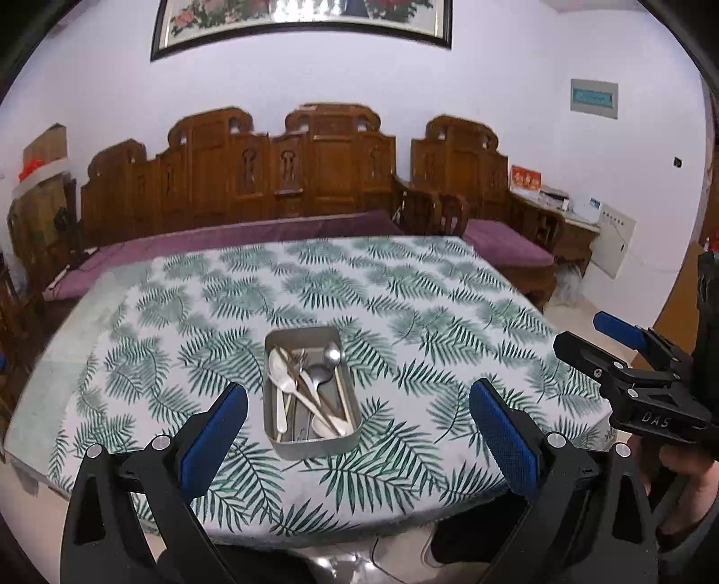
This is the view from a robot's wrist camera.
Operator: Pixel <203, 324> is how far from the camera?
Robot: around 0.53m
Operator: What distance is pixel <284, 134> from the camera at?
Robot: around 1.26m
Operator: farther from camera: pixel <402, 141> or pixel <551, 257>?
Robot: pixel <402, 141>
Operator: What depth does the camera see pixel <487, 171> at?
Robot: around 1.51m
